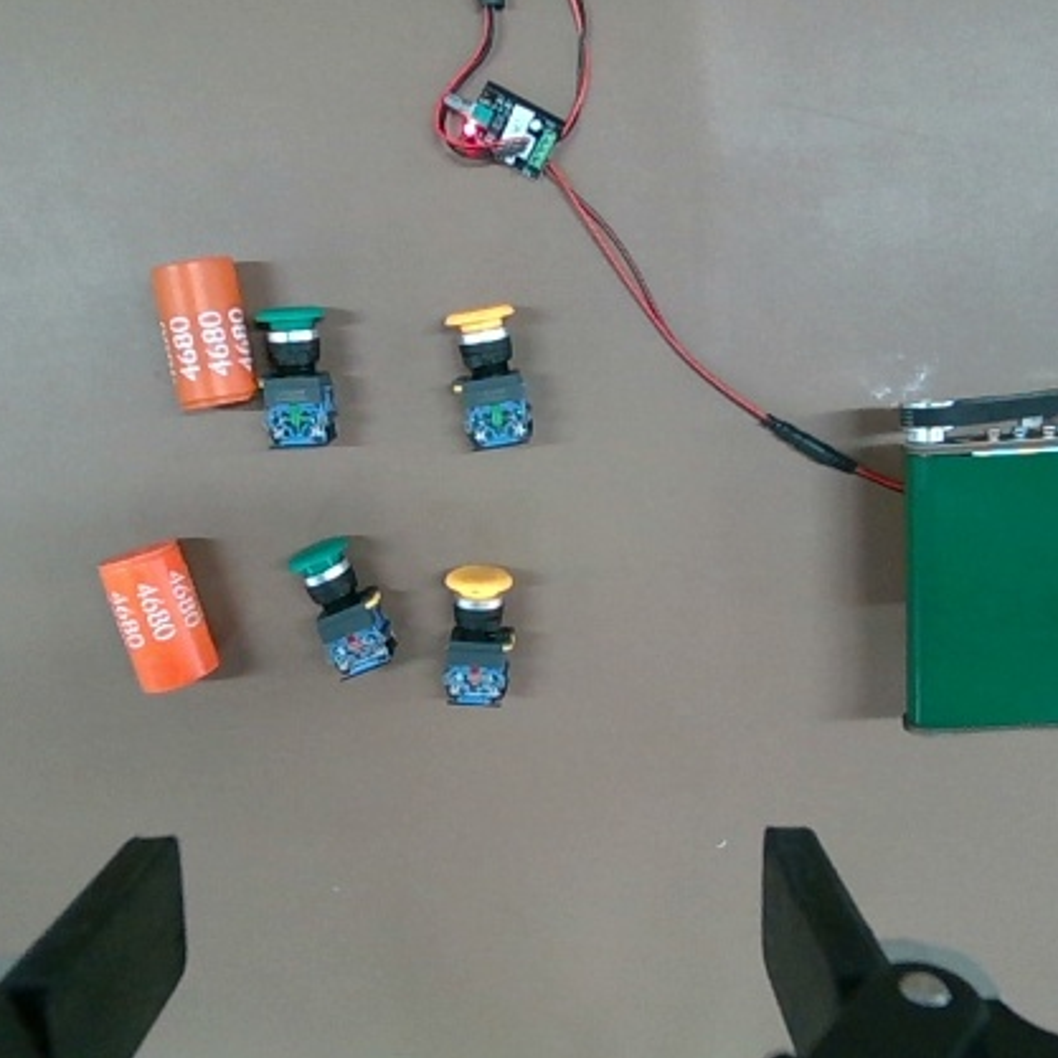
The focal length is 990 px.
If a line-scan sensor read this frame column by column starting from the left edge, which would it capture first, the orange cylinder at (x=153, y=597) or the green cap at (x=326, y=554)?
The orange cylinder
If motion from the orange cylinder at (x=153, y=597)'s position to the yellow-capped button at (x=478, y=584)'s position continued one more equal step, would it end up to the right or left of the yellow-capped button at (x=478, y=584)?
Right
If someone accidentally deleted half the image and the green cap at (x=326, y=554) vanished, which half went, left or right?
Left
